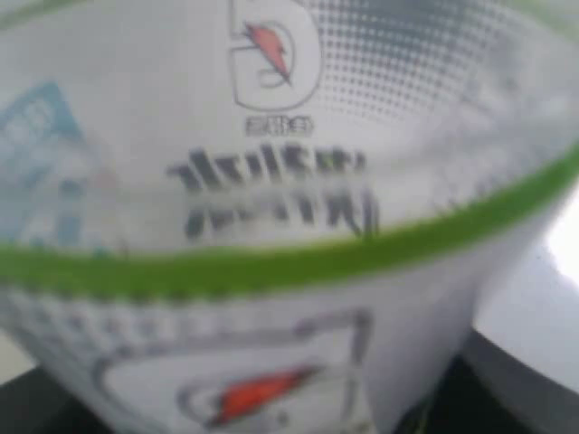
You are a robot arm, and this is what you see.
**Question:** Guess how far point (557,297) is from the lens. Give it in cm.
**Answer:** approx. 19.1 centimetres

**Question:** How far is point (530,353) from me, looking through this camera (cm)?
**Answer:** approx. 17.2 centimetres

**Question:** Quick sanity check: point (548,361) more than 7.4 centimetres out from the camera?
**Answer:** yes

